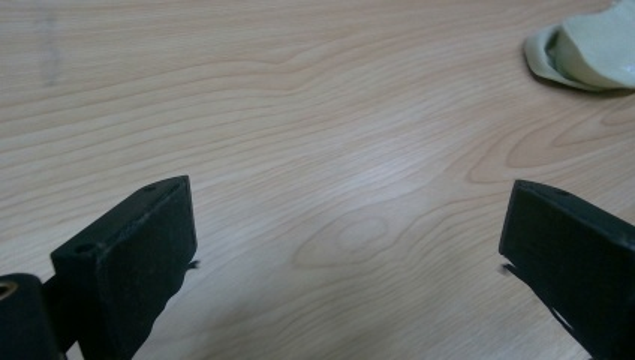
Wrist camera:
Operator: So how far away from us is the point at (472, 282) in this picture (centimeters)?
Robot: around 12.9 cm
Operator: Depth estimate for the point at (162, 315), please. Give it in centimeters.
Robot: around 11.0 cm
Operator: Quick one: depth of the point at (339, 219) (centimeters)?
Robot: around 13.9 cm
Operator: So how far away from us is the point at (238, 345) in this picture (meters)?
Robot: around 0.107 m
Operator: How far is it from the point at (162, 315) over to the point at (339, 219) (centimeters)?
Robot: around 7.5 cm
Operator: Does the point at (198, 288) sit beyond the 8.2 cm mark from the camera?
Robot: yes
